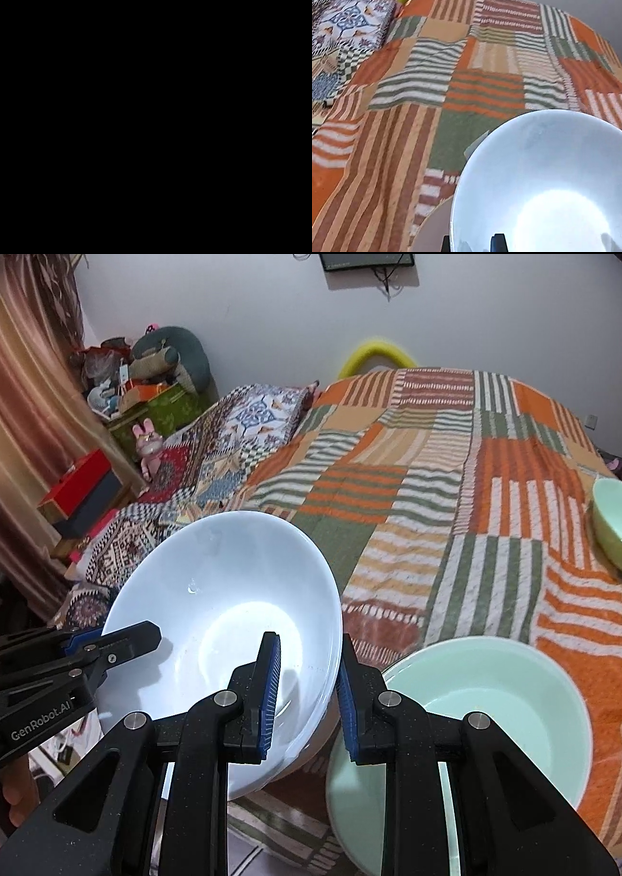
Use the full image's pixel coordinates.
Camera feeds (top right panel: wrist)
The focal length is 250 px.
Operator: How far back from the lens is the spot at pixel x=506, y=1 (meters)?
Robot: 0.747
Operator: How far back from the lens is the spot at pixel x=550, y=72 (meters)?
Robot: 0.486
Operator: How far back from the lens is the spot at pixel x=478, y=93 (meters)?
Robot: 0.385
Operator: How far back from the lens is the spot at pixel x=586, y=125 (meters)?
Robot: 0.148
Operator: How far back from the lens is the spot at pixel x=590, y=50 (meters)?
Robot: 0.619
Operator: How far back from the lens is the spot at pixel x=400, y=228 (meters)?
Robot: 0.227
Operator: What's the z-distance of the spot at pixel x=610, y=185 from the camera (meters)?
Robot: 0.150
